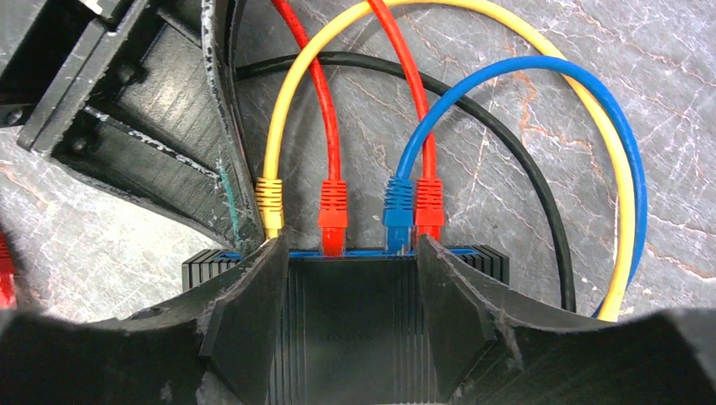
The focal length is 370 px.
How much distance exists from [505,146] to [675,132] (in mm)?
93

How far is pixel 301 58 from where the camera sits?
0.542 feet

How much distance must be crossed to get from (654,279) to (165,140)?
245mm

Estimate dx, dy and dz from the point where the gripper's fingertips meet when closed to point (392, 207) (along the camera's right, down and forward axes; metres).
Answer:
(0.017, -0.015, 0.012)

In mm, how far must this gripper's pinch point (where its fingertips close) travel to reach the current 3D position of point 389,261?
19

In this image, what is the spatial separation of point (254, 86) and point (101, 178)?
85mm

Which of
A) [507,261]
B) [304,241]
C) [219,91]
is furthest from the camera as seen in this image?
[304,241]

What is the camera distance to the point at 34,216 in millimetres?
179

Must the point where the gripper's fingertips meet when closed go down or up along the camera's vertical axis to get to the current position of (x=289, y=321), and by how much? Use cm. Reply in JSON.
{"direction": "down", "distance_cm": 3.3}

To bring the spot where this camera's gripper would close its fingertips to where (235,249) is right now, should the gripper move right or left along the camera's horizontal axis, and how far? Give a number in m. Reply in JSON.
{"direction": "left", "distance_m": 0.049}

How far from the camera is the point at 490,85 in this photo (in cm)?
18.9

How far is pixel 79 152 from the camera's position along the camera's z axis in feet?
0.410

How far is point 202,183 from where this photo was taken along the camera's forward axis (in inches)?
5.57

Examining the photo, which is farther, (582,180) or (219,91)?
(582,180)

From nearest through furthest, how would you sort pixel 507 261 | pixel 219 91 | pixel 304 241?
1. pixel 219 91
2. pixel 507 261
3. pixel 304 241

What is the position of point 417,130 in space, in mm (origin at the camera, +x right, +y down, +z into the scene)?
(27, -33, 164)

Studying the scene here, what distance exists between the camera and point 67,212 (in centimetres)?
17.9

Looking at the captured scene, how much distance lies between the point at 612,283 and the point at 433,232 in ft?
0.308

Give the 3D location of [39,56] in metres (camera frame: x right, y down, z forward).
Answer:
(-0.093, -0.043, 0.107)

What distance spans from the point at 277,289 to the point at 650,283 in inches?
7.68

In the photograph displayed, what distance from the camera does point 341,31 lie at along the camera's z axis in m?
0.186

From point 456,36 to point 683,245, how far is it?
0.538 feet

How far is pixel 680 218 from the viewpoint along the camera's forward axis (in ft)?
0.632

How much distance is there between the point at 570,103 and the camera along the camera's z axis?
0.191m

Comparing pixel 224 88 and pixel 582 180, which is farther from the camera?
pixel 582 180

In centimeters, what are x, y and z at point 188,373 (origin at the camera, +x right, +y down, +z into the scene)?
(-2.7, 2.8, 5.9)
